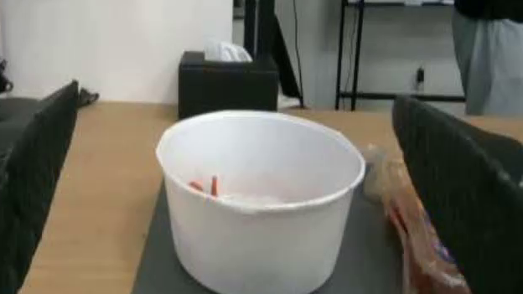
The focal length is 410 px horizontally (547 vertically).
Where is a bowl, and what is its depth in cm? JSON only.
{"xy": [262, 208], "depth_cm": 36.5}
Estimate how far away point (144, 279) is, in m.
0.445
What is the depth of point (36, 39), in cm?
94.3
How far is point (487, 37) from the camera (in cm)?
152.3
